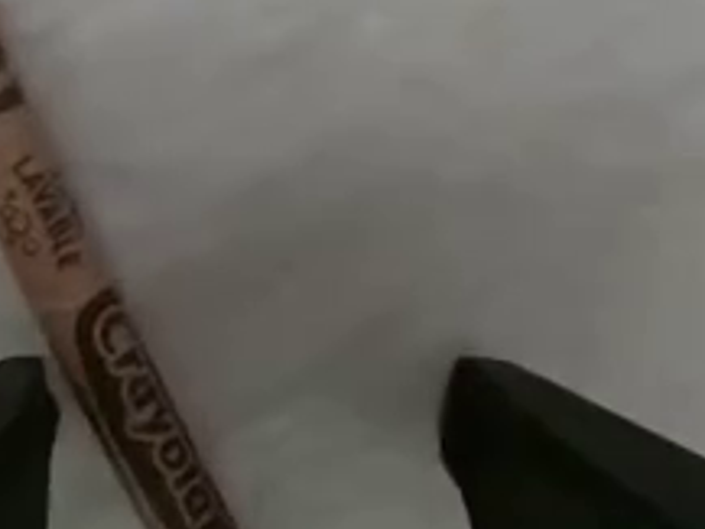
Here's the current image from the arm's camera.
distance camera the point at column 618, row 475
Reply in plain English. The point at column 618, row 475 sits 3.2 inches from the camera.
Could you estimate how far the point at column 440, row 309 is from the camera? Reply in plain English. The picture puts the point at column 440, row 309 at a depth of 4.2 inches.
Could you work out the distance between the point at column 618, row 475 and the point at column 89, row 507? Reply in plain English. The real-world distance between the point at column 618, row 475 and the point at column 89, row 507 is approximately 2.2 inches.
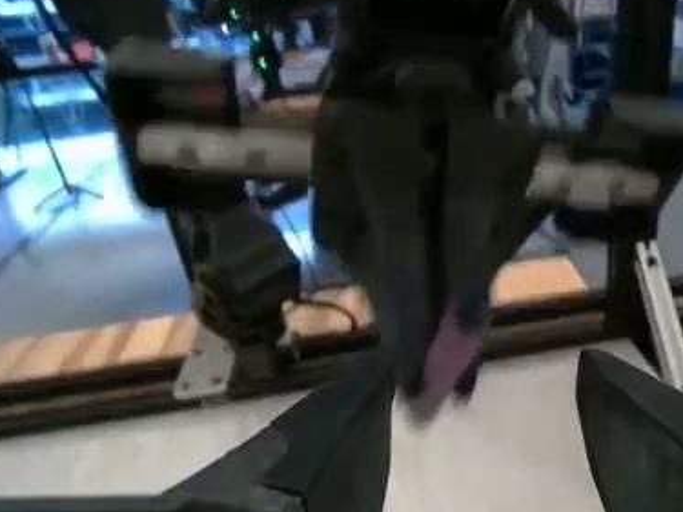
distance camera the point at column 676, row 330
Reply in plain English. The point at column 676, row 330 sits 18.6 inches from the camera.
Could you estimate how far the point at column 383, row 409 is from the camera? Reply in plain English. The picture puts the point at column 383, row 409 at a depth of 3.6 inches.
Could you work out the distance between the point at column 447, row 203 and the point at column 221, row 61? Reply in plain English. The real-world distance between the point at column 447, row 203 and the point at column 221, row 61 is approximately 3.4 inches.
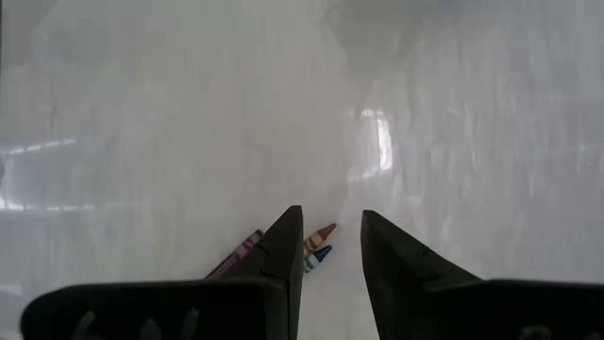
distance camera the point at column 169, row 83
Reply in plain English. The point at column 169, row 83 sits 8.1 inches from the camera.
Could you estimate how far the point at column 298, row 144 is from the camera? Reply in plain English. The picture puts the point at column 298, row 144 at a depth of 8.0 inches.
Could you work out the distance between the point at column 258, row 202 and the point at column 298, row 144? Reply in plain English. The real-world distance between the point at column 258, row 202 and the point at column 298, row 144 is approximately 1.9 inches.
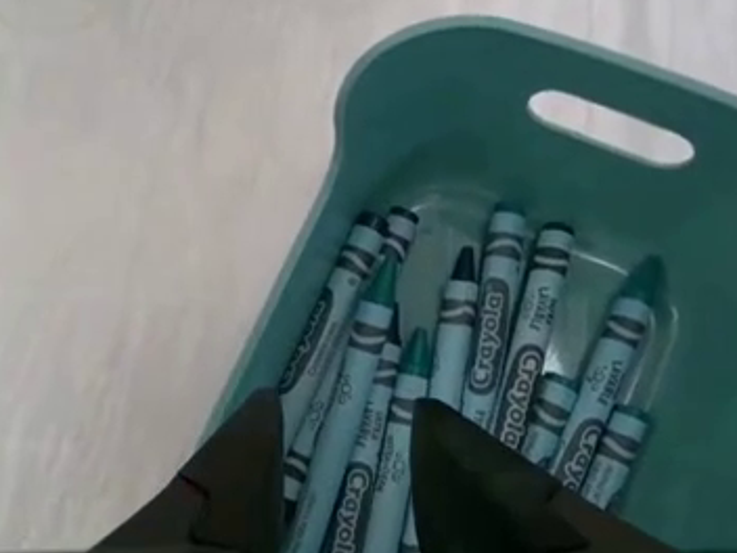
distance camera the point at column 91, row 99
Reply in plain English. The point at column 91, row 99 sits 8.0 inches from the camera.
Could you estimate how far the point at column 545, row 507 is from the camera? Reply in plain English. The picture puts the point at column 545, row 507 at a depth of 2.7 inches.
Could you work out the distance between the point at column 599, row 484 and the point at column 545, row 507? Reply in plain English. The real-world distance between the point at column 599, row 484 and the point at column 545, row 507 is approximately 4.1 inches.
